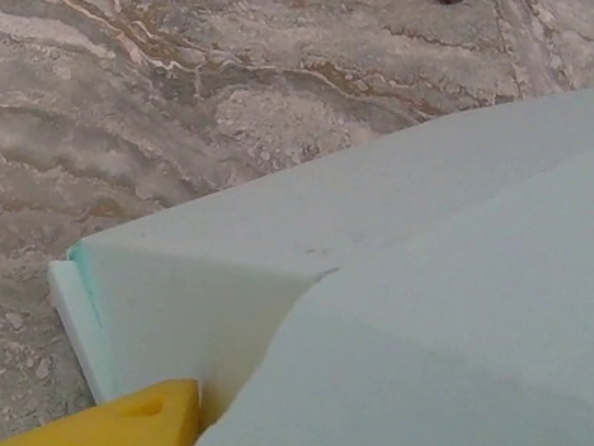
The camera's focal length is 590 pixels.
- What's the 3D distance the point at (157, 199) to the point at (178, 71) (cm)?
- 5.8 centimeters.
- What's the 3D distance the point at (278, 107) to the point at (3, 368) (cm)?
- 14.1 centimeters.
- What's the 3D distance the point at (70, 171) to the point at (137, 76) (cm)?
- 4.9 centimeters.
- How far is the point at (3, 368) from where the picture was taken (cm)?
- 16.3 centimeters.
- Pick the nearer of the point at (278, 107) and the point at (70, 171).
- The point at (70, 171).
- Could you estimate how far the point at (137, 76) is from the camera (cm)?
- 22.0 centimeters.
